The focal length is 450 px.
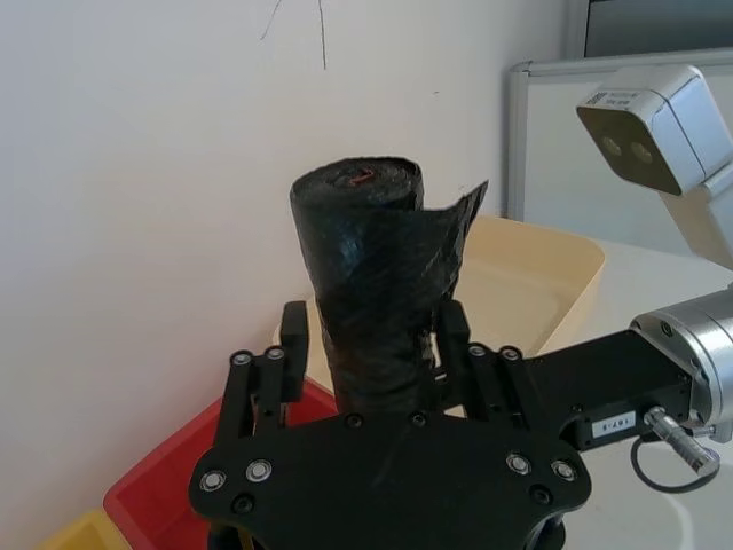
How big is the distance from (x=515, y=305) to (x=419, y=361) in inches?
18.65

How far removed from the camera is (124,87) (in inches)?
13.41

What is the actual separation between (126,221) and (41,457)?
0.666 ft

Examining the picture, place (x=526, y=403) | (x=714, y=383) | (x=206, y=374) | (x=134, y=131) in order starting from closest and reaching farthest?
(x=526, y=403)
(x=714, y=383)
(x=134, y=131)
(x=206, y=374)

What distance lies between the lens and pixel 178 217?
0.401 metres

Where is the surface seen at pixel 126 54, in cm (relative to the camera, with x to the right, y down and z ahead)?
(-17.9, -16.7, 33.5)

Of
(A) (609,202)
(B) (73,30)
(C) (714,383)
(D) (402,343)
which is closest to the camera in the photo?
(D) (402,343)

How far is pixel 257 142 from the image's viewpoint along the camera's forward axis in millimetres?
444

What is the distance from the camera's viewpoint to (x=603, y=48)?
3.157 ft

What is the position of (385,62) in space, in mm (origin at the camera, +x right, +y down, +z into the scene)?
(25, -263, 552)

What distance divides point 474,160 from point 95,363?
64.2 centimetres

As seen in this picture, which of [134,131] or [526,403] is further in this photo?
[134,131]

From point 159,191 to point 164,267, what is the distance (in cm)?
6.7

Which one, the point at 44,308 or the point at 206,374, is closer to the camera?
the point at 44,308

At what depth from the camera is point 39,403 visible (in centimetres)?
35.1

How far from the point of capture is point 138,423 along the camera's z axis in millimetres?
419

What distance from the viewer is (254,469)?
4.05 inches

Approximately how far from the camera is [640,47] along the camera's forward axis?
927mm

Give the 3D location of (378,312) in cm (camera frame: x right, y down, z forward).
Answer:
(0.4, 1.2, 15.0)

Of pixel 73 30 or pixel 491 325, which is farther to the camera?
pixel 491 325

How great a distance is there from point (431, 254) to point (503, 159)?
79.4 cm

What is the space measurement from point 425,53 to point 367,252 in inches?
21.88

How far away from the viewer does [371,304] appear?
0.149 metres
